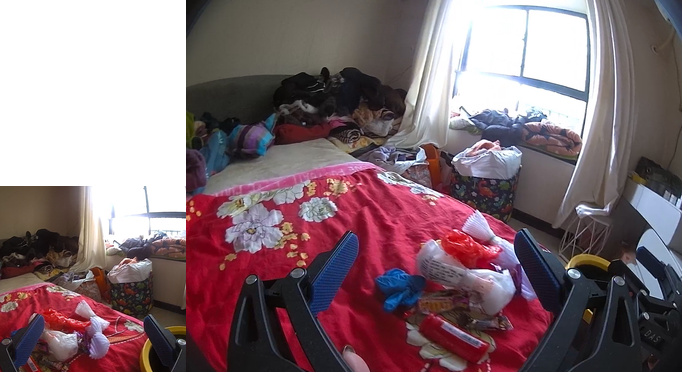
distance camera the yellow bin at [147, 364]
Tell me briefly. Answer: It's roughly 20 cm from the lens.
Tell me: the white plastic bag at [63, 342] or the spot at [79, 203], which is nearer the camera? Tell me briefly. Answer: Should be the white plastic bag at [63, 342].
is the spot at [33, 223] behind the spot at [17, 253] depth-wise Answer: Yes.
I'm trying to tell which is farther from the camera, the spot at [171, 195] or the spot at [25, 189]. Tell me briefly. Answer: Probably the spot at [25, 189].
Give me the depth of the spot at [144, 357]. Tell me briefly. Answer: About 22 cm from the camera.
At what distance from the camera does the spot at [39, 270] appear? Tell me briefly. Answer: Its depth is about 171 cm.
